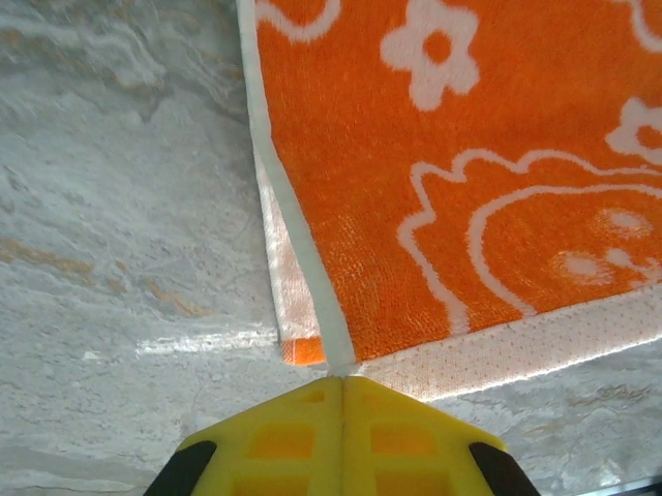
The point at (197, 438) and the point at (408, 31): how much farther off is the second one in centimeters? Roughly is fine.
11

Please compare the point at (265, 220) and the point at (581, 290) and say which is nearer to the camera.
point at (581, 290)

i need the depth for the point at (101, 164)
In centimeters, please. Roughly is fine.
17

